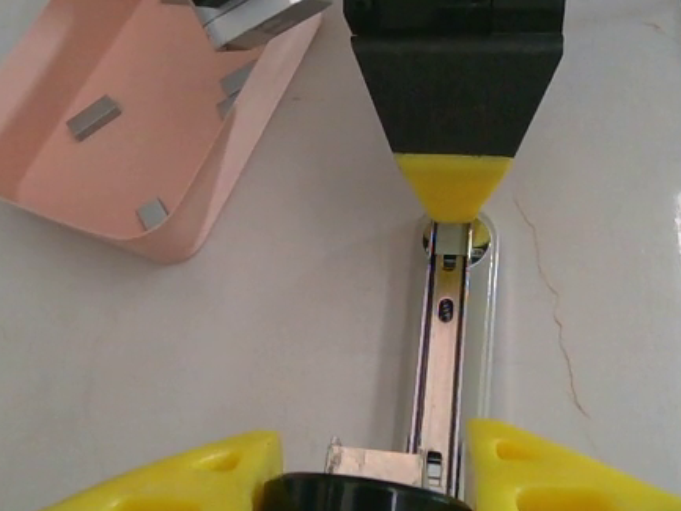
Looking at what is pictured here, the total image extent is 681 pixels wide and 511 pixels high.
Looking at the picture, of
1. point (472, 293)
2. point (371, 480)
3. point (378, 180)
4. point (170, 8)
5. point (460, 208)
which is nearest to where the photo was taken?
point (371, 480)

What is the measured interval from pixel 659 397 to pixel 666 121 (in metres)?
0.125

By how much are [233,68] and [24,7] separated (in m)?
0.163

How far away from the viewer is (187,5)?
0.353 meters

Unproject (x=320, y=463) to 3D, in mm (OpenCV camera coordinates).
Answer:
(-8, 81, 245)

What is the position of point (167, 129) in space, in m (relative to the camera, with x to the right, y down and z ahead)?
(-0.090, -0.066, 0.322)

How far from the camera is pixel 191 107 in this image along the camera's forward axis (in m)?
0.324

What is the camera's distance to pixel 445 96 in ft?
0.573

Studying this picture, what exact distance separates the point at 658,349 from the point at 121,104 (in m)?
0.286

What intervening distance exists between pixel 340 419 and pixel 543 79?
0.152m

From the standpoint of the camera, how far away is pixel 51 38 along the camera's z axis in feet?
1.048

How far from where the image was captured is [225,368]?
0.877 feet

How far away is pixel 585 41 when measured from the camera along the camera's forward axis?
0.299m

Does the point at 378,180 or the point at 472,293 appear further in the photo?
the point at 378,180

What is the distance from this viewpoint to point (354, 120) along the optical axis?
30.5 centimetres

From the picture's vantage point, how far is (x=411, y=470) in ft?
0.263

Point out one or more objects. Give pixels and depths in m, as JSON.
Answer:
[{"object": "bench", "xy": [636, 247], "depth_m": 0.255}, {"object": "pink tray", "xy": [22, 159], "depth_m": 0.322}, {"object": "staples", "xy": [96, 117], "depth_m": 0.327}]

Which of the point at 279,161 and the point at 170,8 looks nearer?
the point at 279,161
